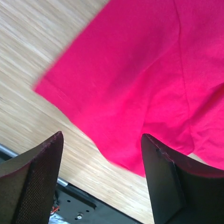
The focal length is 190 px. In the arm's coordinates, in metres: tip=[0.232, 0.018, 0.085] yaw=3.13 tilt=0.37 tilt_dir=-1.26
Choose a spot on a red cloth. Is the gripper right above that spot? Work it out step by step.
Red cloth: at (145, 71)
Spot straight below the gripper: (112, 97)
Error right in the image ≈ 0.035 m
Error up in the image ≈ 0.033 m
Image right, in the arm's axes = (cos(yaw), sin(yaw)) = (cos(3.13), sin(3.13)) = (-1.000, 0.012)
Image up, in the arm's axes = (-sin(yaw), cos(yaw)) = (-0.012, -1.000)
Move = error right × image right + error up × image up = 0.035 × (-1.000, 0.012) + 0.033 × (-0.012, -1.000) = (-0.035, -0.033) m
New position = tip + move = (0.232, 0.018) + (-0.035, -0.033) = (0.197, -0.015) m
Distance to move = √((-0.035)² + (-0.033)²) = 0.048 m
Lined up (within 0.02 m)? 0.048 ≥ 0.02, so no
